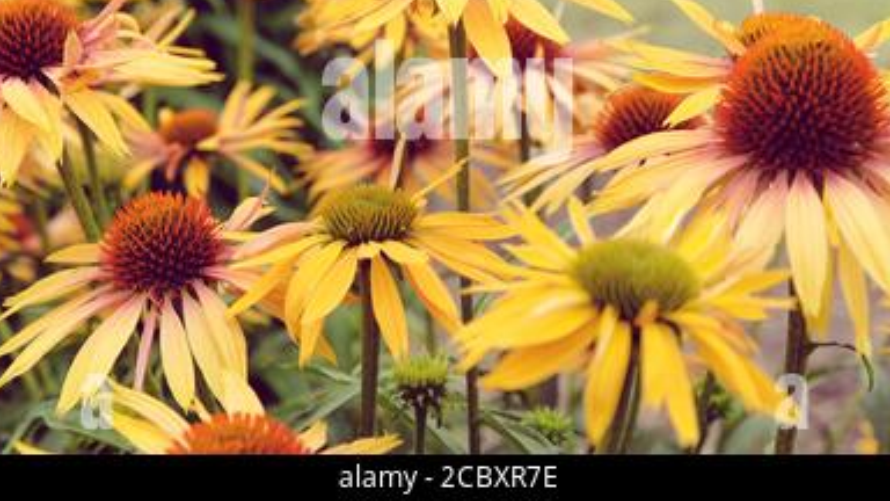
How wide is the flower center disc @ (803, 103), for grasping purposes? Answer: 3.5 centimetres.
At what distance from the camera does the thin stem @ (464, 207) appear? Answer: 61.2 centimetres.
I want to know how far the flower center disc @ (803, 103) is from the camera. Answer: 54.9 centimetres.
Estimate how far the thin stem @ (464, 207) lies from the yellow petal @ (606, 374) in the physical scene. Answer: 15.0 centimetres.
